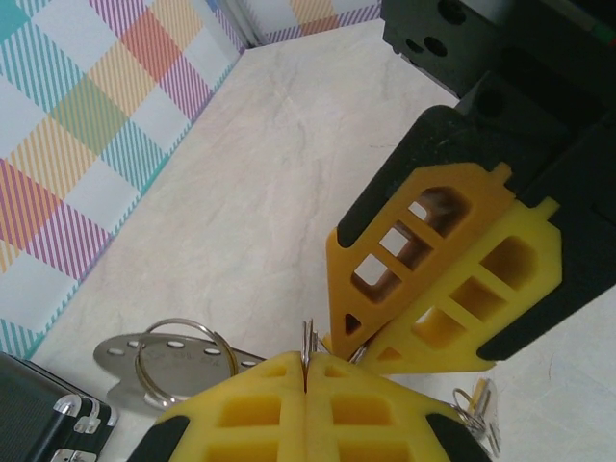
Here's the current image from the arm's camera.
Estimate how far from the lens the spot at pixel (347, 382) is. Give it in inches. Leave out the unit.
3.0
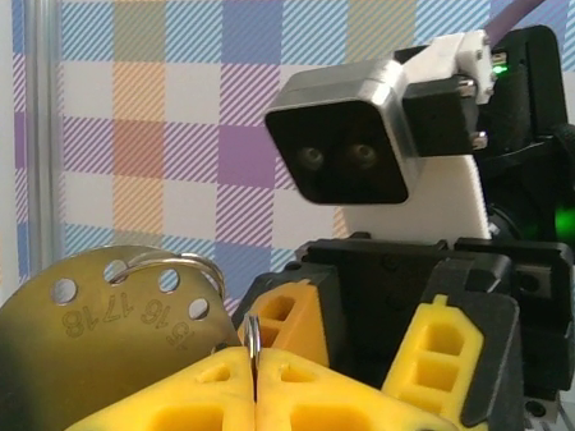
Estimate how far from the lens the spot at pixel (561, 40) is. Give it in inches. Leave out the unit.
24.5
